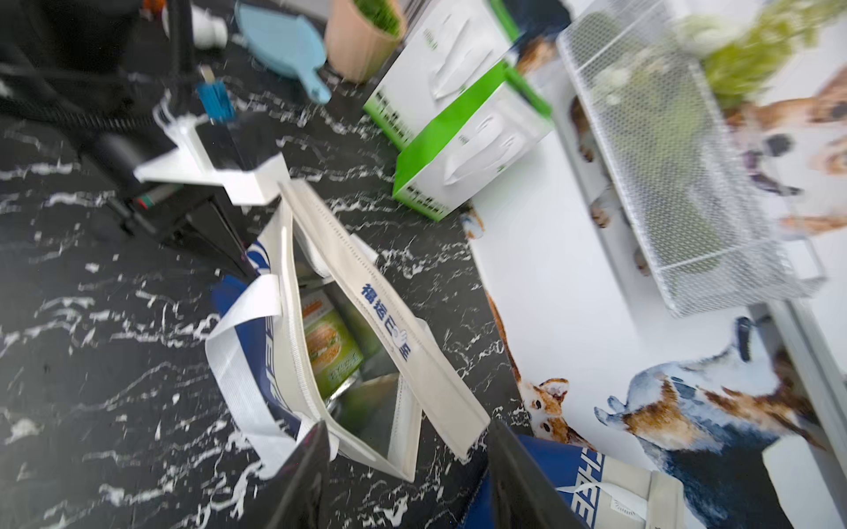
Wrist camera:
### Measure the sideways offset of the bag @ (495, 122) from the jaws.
I'd say 11.7 cm to the right.

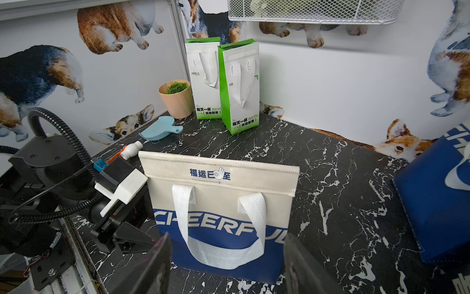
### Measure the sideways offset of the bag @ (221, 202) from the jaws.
I'd say 1.0 cm to the left.

